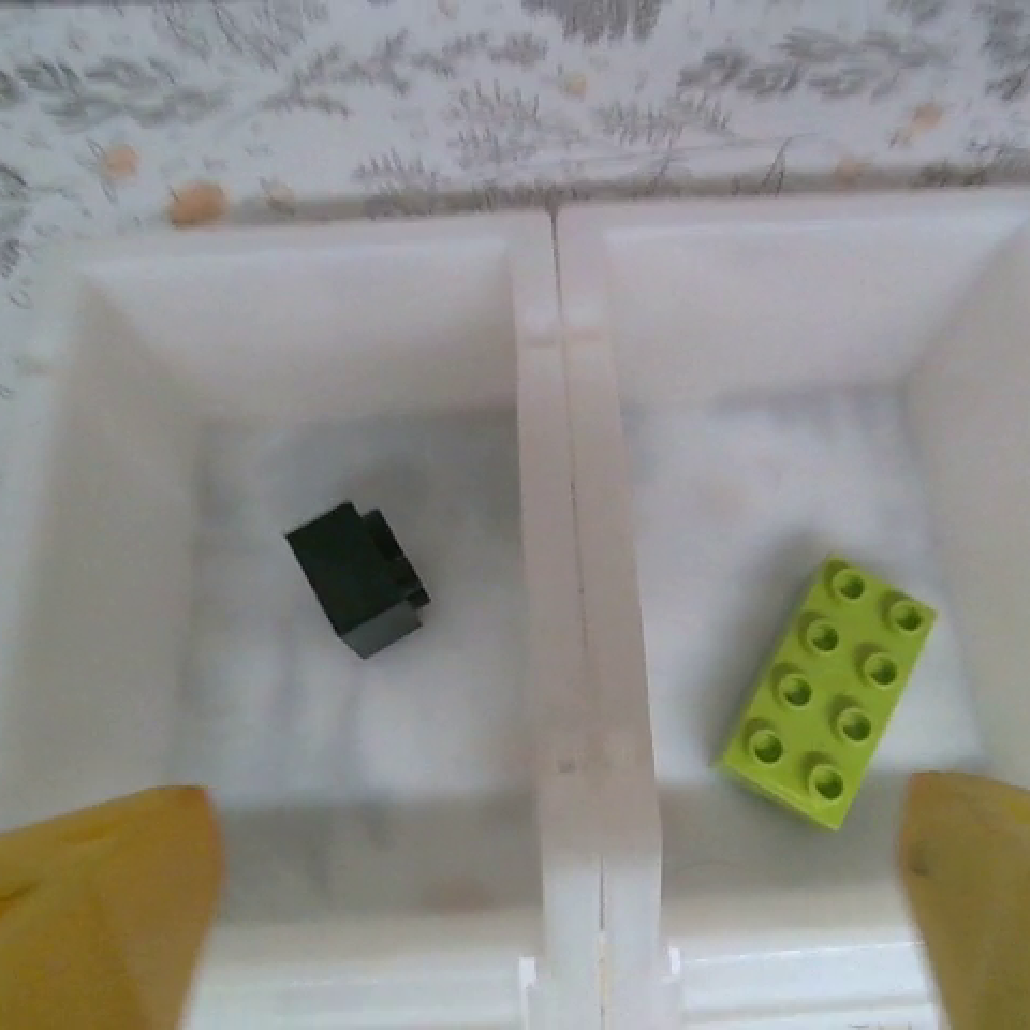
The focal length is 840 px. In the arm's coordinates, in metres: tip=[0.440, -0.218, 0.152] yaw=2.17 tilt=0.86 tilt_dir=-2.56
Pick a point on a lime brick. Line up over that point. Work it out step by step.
Lime brick: at (829, 692)
Going straight down, the gripper lands at: (549, 842)
Gap right in the image ≈ 0.072 m
Gap up in the image ≈ 0.036 m
Image right, in the arm's axes = (cos(yaw), sin(yaw)) = (cos(2.17), sin(2.17)) = (-0.564, 0.826)
Image up, in the arm's axes = (-sin(yaw), cos(yaw)) = (-0.826, -0.564)
Move = gap right × image right + gap up × image up = 0.072 × (-0.564, 0.826) + 0.036 × (-0.826, -0.564) = (-0.070, 0.039) m
New position = tip + move = (0.440, -0.218) + (-0.070, 0.039) = (0.370, -0.179) m
Length of the move = √((-0.070)² + 0.039²) = 0.080 m
Already lined up (within 0.02 m)? 0.080 ≥ 0.02, so no
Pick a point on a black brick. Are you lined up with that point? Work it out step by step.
Black brick: at (359, 580)
Going straight down, the gripper lands at: (549, 842)
Gap right in the image ≈ -0.046 m
Gap up in the image ≈ 0.063 m
Image right, in the arm's axes = (cos(yaw), sin(yaw)) = (cos(2.17), sin(2.17)) = (-0.564, 0.826)
Image up, in the arm's axes = (-sin(yaw), cos(yaw)) = (-0.826, -0.564)
Move = gap right × image right + gap up × image up = -0.046 × (-0.564, 0.826) + 0.063 × (-0.826, -0.564) = (-0.026, -0.074) m
New position = tip + move = (0.440, -0.218) + (-0.026, -0.074) = (0.414, -0.292) m
Length of the move = √((-0.026)² + (-0.074)²) = 0.078 m
Lined up (within 0.02 m)? 0.078 ≥ 0.02, so no
